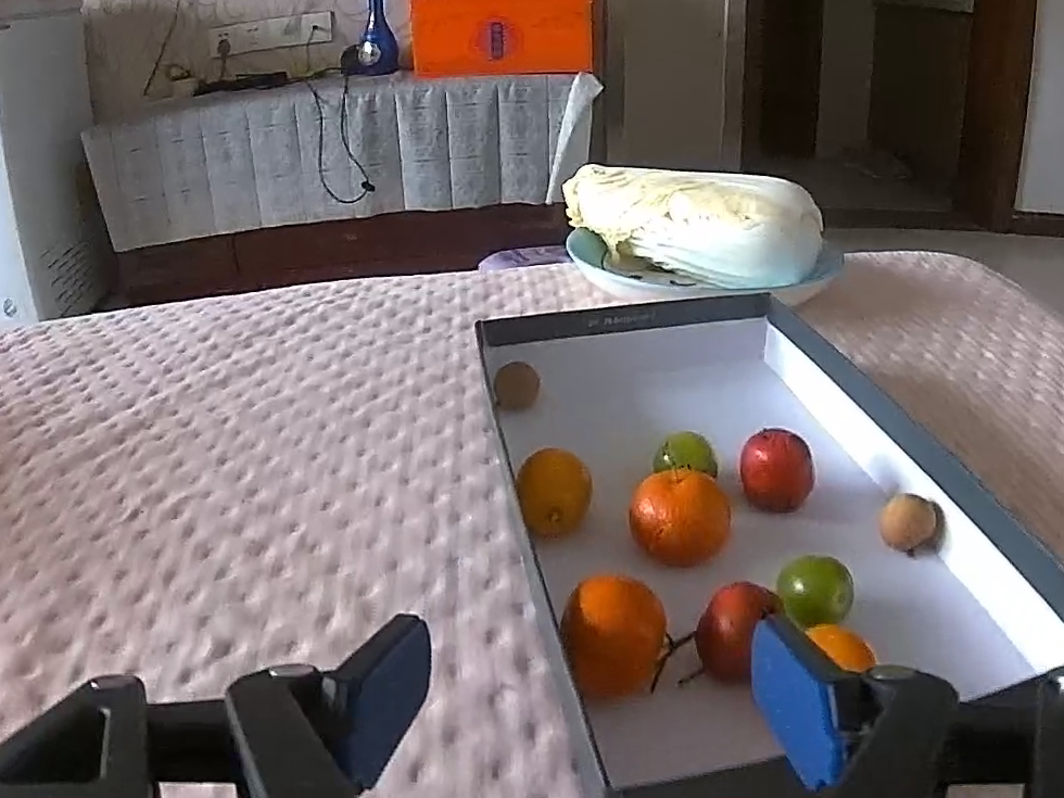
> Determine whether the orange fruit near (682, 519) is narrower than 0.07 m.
Yes.
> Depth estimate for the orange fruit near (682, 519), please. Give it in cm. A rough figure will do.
30 cm.
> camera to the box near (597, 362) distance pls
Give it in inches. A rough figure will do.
18 in.
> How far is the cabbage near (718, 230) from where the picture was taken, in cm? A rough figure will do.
53 cm.
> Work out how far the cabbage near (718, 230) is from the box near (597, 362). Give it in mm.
154 mm.
